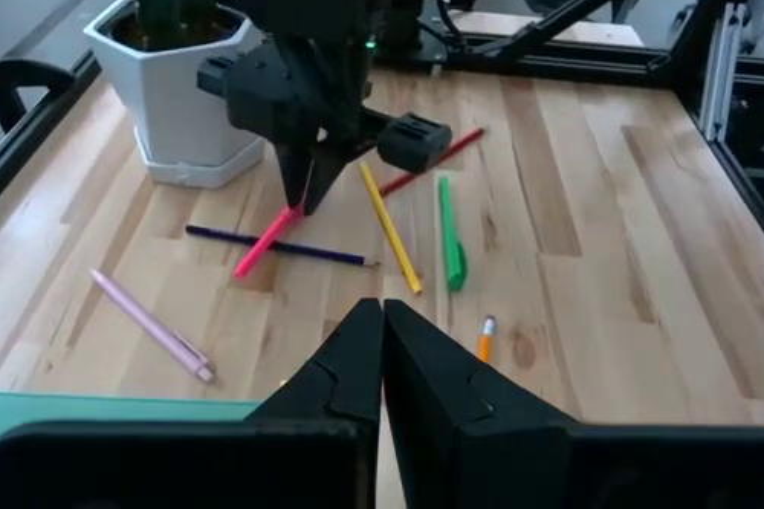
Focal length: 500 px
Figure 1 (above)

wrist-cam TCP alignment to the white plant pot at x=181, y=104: Left 6 in, then up 1 in
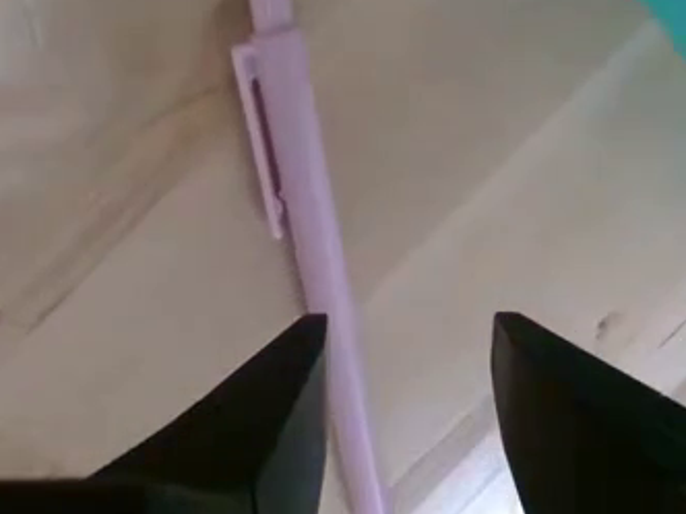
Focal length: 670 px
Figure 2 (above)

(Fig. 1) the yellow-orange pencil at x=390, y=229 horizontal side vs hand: Right
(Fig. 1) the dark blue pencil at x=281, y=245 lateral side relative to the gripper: Left
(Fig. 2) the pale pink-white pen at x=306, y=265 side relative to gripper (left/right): Left
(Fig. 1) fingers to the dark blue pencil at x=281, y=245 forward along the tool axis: 12 in
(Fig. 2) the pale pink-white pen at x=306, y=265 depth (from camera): 6 in
